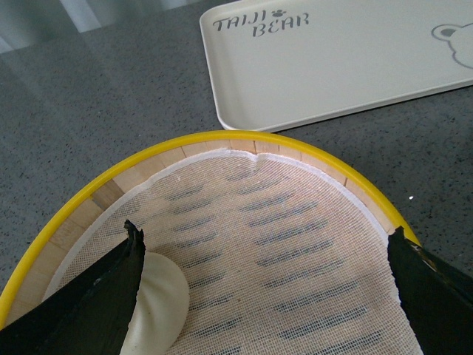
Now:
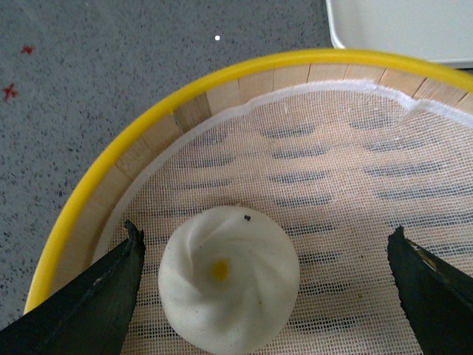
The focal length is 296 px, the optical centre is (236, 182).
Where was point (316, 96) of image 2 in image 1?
[196, 165]
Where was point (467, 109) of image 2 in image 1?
[285, 154]
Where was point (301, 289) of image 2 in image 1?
[197, 305]
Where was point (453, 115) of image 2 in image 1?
[281, 159]
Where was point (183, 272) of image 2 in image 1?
hidden
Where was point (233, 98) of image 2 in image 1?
[135, 179]
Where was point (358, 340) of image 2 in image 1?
[239, 333]
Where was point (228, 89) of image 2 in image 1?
[129, 173]
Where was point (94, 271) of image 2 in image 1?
on the gripper
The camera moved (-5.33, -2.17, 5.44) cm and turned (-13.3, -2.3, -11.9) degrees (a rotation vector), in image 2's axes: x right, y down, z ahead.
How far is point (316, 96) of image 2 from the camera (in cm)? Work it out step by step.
Same point in image 1: (196, 165)
Lens distortion: small
With the camera's turn undone = (196, 165) rotated by (13.3, 2.3, 11.9) degrees = (218, 87)
Disparity in x = 218 - 316 = -98 px
Pixels from centre = 218 - 236 = -18 px
Depth = (focal length * move right - pixels from centre * move ahead) / disparity = (296 * (-5.33) - (-18) * 5.44) / (-98) = (-1577.68 - (-97.92)) / (-98) = -1479.76 / (-98) = 15.1 cm
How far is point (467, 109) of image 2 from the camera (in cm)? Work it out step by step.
Same point in image 1: (285, 154)
Lens distortion: small
With the camera's turn undone = (285, 154) rotated by (13.3, 2.3, 11.9) degrees = (312, 95)
Disparity in x = 312 - 467 = -155 px
Pixels from centre = 312 - 236 = 76 px
Depth = (focal length * move right - pixels from centre * move ahead) / disparity = (296 * (-5.33) - 76 * 5.44) / (-155) = (-1577.68 - 413.44) / (-155) = -1991.12 / (-155) = 12.8 cm
